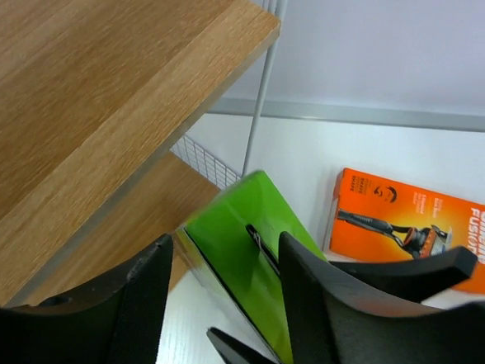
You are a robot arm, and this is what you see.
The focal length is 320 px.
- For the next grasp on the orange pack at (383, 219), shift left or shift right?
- right
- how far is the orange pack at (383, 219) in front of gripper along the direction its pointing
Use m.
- 0.124 m
